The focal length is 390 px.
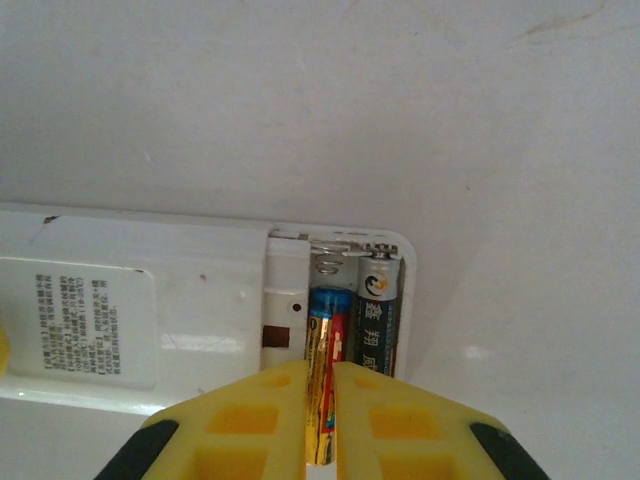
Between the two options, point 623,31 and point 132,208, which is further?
point 132,208

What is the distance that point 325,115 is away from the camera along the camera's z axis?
97 mm

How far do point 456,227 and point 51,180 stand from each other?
11.0 cm

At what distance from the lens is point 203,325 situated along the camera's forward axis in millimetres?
91

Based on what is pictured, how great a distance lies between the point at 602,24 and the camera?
8.6cm

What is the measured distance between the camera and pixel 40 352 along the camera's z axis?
98mm

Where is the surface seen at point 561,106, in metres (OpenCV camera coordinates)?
(0.056, -0.031, 0.090)

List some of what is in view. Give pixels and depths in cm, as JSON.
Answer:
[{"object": "remote", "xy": [120, 300], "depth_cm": 9.2}, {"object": "gold battery", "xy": [328, 330], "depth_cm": 9.1}, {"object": "spring", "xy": [327, 262], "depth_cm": 9.2}]

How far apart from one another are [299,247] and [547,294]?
63 millimetres

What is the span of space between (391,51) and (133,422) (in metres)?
0.127

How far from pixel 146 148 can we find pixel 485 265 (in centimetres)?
9.3

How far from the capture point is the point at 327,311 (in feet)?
0.298

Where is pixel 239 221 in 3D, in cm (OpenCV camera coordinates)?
(-2.0, -0.5, 9.9)

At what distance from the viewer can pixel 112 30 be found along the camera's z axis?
0.326 ft

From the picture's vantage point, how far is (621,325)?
0.318ft

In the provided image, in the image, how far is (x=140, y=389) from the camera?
9.6cm
